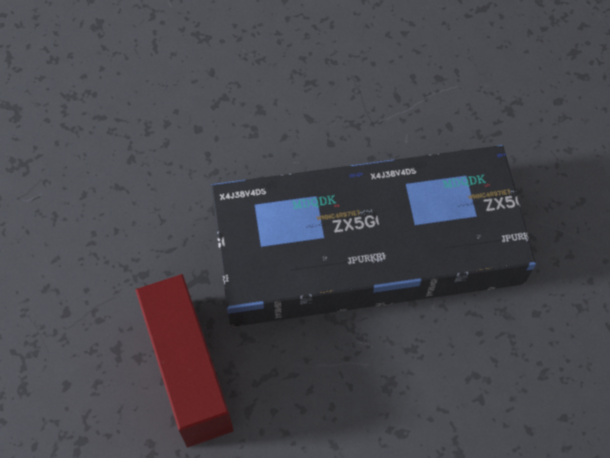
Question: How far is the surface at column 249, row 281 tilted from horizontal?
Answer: 0 deg

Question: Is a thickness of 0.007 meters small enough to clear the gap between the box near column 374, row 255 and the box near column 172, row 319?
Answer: Yes

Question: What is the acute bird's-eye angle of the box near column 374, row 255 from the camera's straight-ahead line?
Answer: 80 deg

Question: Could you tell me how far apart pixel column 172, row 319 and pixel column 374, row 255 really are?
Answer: 0.090 meters

